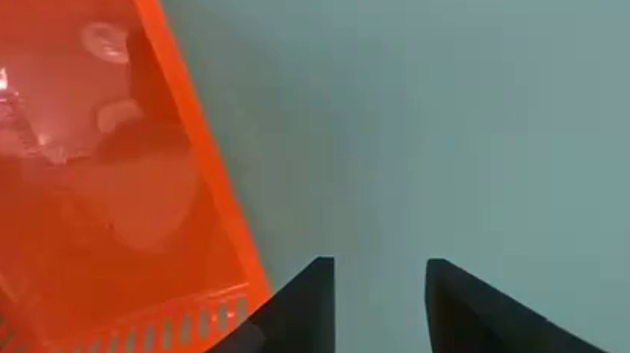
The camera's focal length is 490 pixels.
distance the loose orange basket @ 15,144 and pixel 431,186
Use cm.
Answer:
~14.5 cm
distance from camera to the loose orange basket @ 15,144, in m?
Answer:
~0.169 m
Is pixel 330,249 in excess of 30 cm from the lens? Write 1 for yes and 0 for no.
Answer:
0
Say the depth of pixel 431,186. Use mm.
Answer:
~180 mm
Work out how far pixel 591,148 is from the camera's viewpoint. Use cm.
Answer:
~17.6 cm
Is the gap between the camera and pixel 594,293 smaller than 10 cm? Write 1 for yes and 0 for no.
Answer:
0
